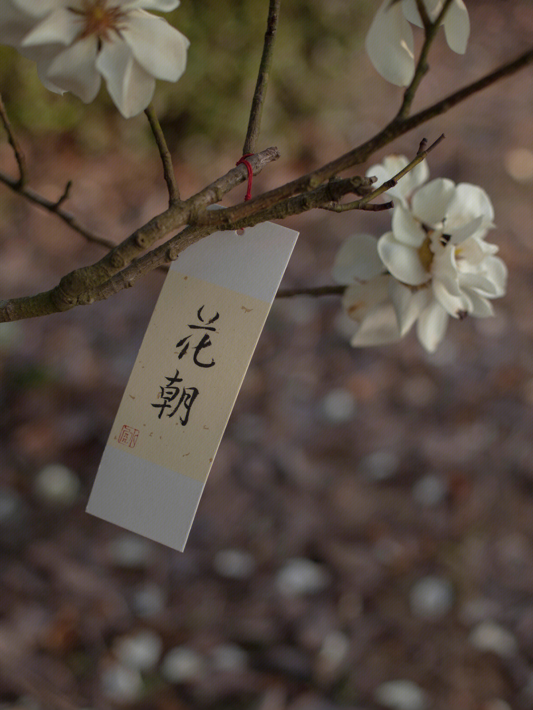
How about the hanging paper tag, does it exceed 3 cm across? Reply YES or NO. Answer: YES.
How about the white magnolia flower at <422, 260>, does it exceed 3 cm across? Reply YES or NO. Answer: YES.
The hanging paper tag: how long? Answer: 14.7 cm.
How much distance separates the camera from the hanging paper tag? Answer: 44.7 cm.
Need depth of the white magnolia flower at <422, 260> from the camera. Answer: 48.2 cm.
